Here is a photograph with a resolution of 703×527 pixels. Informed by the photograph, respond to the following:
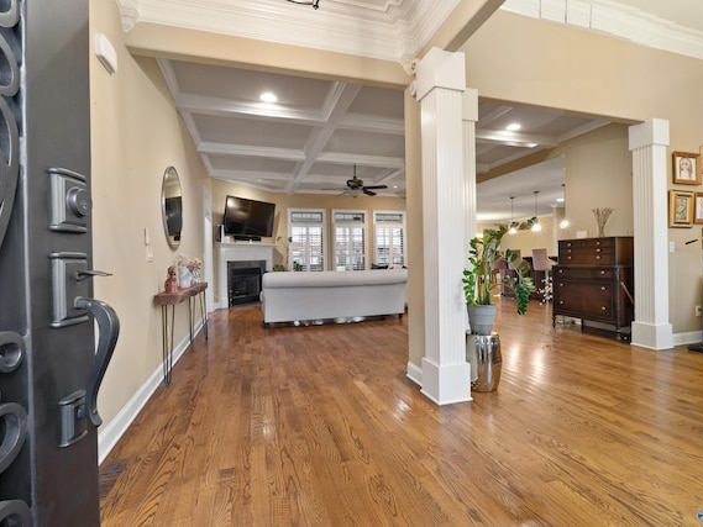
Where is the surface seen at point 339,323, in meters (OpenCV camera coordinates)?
(-0.18, 0.93, 5.22)

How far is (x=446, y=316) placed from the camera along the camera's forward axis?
2.37 meters

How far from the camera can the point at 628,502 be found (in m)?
1.36

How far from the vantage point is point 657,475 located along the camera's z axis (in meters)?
1.52

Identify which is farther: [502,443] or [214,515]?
[502,443]

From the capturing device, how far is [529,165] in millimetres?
5809

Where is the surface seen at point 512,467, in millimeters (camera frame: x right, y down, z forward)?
(759, 961, 1601)

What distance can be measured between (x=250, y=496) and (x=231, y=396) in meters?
1.12

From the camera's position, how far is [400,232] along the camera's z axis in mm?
9780

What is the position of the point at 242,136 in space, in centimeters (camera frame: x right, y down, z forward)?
(-163, -191, 514)

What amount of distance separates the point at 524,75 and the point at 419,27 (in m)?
1.09

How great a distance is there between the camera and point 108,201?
6.21ft

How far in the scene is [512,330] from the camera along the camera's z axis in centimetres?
469

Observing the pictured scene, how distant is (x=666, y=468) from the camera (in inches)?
61.8

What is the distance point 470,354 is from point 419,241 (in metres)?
0.93

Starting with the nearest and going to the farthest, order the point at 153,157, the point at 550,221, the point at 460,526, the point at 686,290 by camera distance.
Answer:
the point at 460,526 < the point at 153,157 < the point at 686,290 < the point at 550,221

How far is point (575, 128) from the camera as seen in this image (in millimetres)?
4726

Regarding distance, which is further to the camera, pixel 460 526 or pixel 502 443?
pixel 502 443

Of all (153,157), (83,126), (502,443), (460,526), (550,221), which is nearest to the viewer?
(83,126)

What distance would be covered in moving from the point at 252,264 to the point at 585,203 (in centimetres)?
637

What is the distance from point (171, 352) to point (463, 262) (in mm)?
2605

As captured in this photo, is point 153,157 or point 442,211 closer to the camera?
point 442,211

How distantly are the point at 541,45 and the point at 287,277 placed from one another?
12.5 feet
